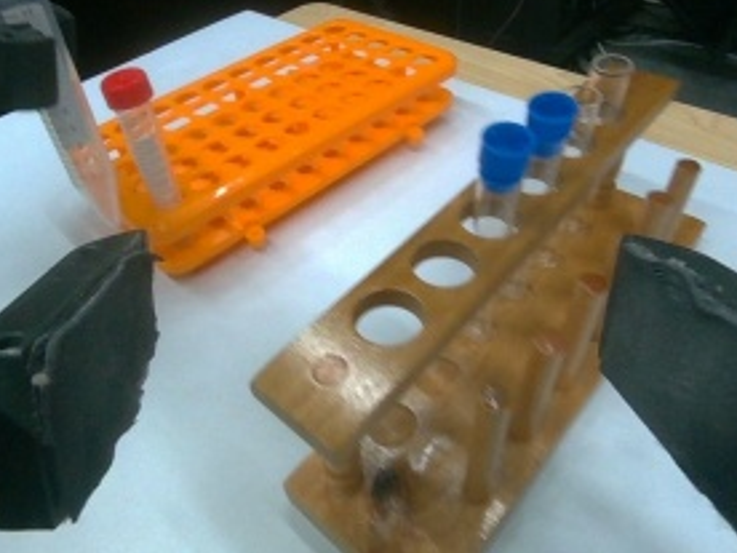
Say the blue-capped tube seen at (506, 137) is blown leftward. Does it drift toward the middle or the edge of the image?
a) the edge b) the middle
b) the middle
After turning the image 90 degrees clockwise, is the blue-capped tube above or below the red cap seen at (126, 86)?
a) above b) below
b) below
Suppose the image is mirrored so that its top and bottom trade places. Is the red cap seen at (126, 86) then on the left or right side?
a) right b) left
b) left
